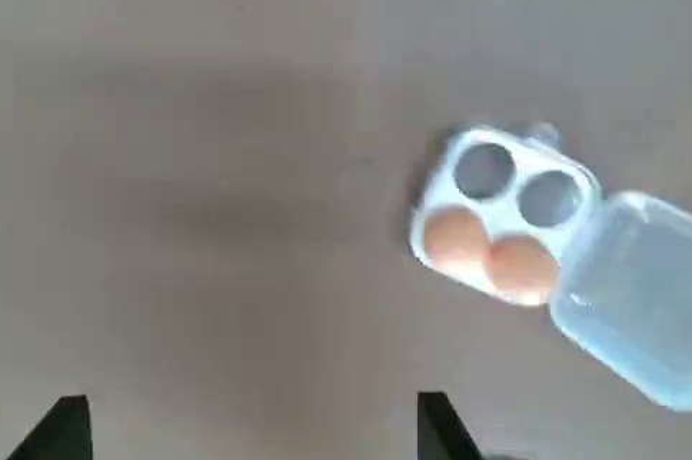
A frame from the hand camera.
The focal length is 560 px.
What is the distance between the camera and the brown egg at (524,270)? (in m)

The camera is 0.363 m from the brown egg at (524,270).

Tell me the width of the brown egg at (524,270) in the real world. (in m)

0.050 m or so.

